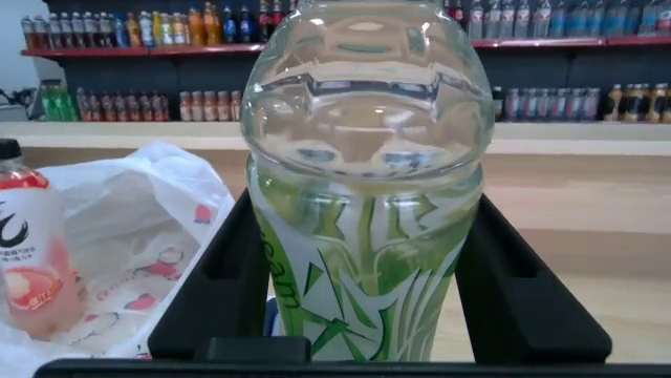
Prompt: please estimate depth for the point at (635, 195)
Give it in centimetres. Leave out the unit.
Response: 54.4

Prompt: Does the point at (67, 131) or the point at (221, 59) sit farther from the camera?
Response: point at (221, 59)

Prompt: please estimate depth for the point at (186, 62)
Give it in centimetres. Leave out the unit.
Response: 201.9

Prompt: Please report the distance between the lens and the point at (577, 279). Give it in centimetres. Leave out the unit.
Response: 46.2

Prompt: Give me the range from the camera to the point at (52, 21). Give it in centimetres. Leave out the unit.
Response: 173.2

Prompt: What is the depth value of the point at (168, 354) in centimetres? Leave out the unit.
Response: 6.5

